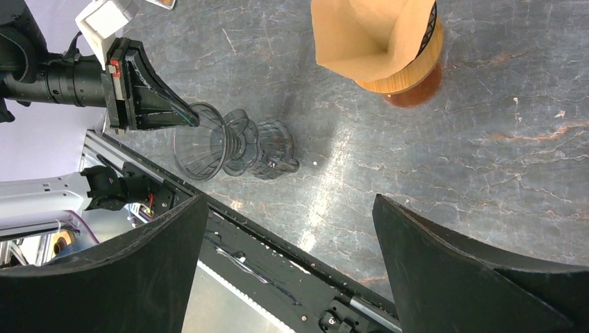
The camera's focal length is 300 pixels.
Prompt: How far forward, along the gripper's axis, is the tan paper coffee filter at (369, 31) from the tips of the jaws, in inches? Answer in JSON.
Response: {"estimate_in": 8.7}

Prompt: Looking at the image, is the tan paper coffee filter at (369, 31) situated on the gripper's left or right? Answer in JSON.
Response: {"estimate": "right"}

